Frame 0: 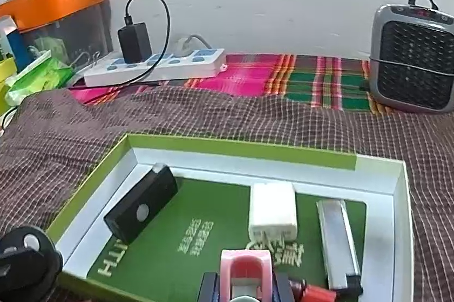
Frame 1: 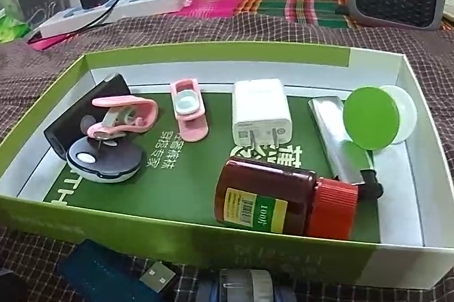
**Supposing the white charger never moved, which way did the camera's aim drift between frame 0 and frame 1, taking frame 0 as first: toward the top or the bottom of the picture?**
the bottom

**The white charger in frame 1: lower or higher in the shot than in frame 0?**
higher

